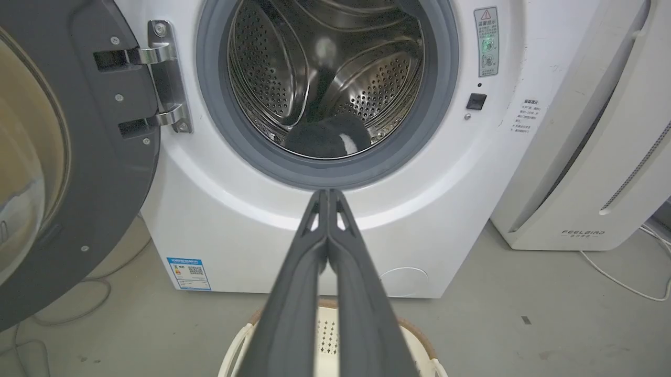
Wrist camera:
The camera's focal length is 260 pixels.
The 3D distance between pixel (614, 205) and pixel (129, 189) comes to 1085mm.
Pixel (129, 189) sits 320mm from the camera.
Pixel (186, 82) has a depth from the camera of 336mm.
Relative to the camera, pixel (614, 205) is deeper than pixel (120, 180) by 353mm.
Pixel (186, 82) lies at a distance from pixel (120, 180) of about 150mm.
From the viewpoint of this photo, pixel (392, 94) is 414mm away.
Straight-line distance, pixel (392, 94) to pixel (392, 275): 367mm.
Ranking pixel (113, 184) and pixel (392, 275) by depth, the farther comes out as pixel (392, 275).
